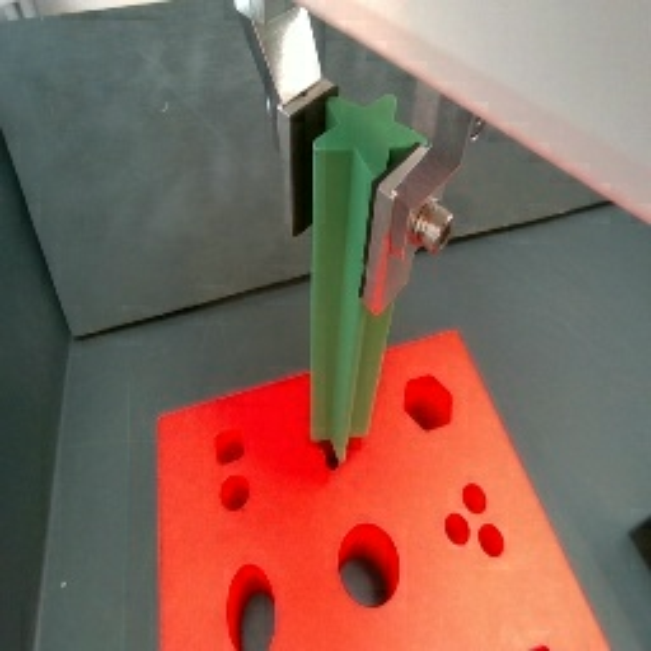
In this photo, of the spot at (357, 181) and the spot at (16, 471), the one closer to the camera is the spot at (357, 181).
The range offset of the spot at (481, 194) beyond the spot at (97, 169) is 8 cm.
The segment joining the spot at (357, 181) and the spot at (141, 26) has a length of 32 cm.
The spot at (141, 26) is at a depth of 34 cm.
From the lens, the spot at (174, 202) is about 37 cm away.
